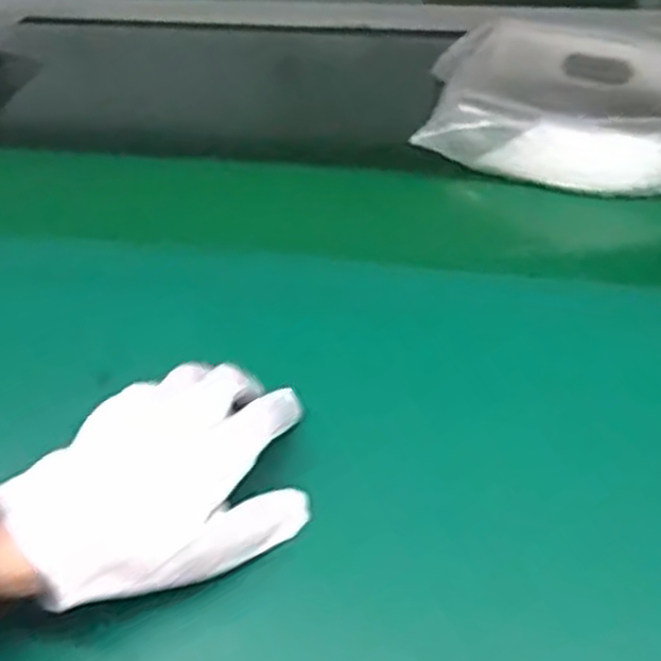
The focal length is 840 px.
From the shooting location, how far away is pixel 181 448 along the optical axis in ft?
1.373

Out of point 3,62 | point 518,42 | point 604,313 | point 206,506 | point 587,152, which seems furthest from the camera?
point 3,62

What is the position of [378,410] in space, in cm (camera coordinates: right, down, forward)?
(3.4, 5.6, 59.1)

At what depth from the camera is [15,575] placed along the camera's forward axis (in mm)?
358

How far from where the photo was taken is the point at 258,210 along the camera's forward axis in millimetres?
761

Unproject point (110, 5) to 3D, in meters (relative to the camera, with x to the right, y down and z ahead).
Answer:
(-0.241, -0.357, 0.931)

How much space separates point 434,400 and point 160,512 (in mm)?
241

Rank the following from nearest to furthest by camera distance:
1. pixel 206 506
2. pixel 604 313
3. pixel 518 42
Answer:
pixel 206 506 → pixel 604 313 → pixel 518 42

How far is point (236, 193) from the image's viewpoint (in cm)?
75.1

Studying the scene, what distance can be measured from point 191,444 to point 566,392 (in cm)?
25.7

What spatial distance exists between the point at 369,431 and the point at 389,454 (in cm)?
2.2

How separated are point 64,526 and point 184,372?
0.355ft

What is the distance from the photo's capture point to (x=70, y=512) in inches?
15.07

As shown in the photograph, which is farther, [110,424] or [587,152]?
[587,152]

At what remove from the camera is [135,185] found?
2.381ft

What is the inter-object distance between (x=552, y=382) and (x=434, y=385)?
0.258ft

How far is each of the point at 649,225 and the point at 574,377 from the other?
0.179 m

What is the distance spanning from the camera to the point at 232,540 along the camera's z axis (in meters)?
0.399

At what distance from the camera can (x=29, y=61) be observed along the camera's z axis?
878mm

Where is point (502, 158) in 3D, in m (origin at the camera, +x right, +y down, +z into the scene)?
(0.133, -0.133, 0.648)

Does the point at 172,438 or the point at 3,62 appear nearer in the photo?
the point at 172,438

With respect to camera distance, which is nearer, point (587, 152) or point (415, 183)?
point (587, 152)

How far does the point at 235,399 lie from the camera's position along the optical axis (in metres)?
0.440
